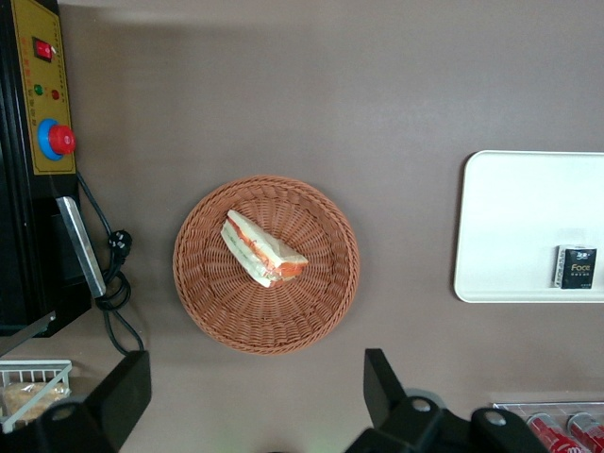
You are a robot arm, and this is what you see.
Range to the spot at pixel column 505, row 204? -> 62.6 cm.
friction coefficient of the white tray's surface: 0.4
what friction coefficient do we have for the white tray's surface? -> The white tray's surface has a friction coefficient of 0.4.
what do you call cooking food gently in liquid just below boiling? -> Simmering
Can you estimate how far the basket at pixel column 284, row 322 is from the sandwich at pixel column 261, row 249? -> 17.7 cm.
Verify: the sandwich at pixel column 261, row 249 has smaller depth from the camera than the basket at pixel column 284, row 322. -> Yes.
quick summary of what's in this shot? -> A robot gripper hangs over a grey surface with food in a round woven basket, a white tray holding a small dark box, a black control box with a cable, and some red cans at the lower right.
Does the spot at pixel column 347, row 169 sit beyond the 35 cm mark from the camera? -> Yes.
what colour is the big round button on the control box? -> Red
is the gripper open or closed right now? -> Open
